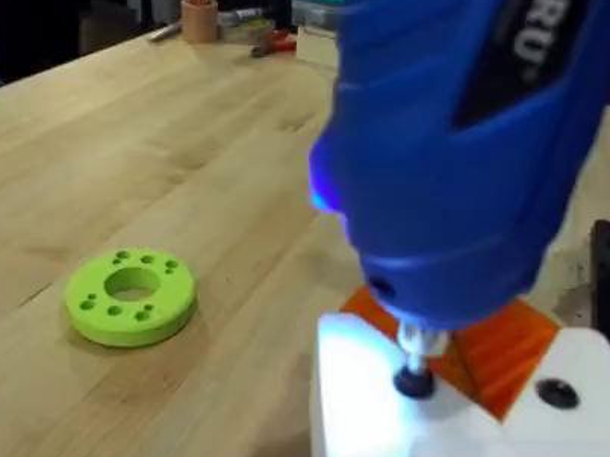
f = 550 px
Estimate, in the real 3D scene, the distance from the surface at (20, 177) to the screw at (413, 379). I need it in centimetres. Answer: 49.6 centimetres
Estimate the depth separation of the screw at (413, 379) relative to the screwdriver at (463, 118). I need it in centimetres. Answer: 2.4 centimetres
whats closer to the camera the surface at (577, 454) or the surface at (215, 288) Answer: The surface at (577, 454)
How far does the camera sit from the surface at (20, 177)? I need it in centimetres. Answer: 50.0 centimetres
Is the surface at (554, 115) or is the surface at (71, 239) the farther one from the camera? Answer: The surface at (71, 239)
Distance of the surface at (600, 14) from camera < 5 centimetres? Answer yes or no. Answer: No
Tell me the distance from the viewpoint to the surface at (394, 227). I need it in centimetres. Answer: 8.7 centimetres
